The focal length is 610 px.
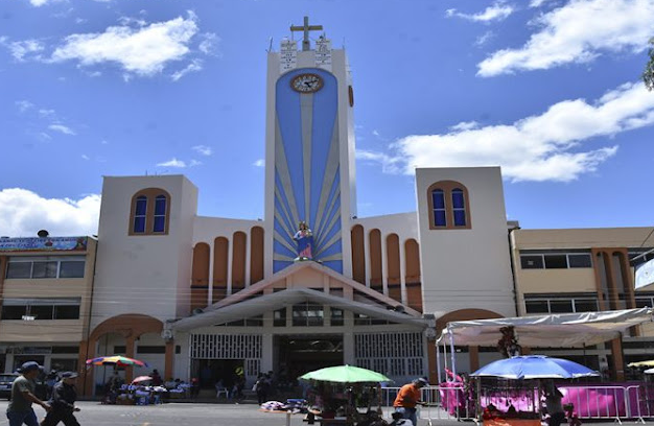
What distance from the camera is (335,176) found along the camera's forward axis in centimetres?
3532

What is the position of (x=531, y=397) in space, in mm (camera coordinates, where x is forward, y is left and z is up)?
(17783, -5968, -5388)

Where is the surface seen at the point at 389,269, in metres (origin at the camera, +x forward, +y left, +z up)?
(33.30, -3.40, -3.11)

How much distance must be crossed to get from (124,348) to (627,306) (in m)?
25.7

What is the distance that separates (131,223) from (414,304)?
52.2 ft

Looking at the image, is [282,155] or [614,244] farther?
[282,155]

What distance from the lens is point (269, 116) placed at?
3664 cm

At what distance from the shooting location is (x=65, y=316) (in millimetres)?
31440

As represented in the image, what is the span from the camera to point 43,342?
31.6 meters

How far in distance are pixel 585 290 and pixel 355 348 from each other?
1182 centimetres

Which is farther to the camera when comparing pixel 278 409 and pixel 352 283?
pixel 352 283

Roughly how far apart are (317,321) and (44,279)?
1449cm

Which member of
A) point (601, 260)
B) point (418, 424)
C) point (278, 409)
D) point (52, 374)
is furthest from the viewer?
point (601, 260)

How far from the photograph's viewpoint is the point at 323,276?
32.7m

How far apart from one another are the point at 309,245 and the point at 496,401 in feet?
55.9

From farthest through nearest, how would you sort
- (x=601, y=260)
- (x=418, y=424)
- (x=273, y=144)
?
(x=273, y=144)
(x=601, y=260)
(x=418, y=424)

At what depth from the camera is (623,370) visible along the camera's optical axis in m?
28.4

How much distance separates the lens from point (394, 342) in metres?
31.3

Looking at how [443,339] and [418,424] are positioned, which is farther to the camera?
[443,339]

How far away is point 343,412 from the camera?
11.8m

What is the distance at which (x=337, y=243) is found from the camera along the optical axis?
34.4m

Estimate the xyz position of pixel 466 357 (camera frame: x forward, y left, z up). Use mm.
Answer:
(29935, -6859, -7116)

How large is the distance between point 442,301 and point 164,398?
14015mm
